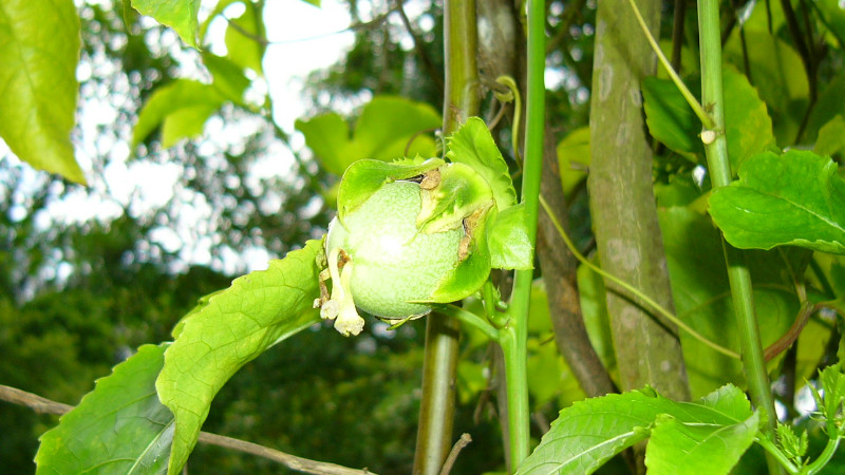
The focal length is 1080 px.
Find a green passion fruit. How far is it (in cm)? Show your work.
Pixel: (386, 259)
Opposite edges: (338, 330), (419, 186)
Apparent size = sqrt((419 - 338)^2 + (330 - 186)^2) = 165 px
Real size: about 4.5 cm
Distance from the camera = focal length * real size / apparent size = 1080 * 4.5 / 165 = 29.5 cm
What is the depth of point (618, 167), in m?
0.42
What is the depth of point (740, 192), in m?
0.29
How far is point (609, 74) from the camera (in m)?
0.42
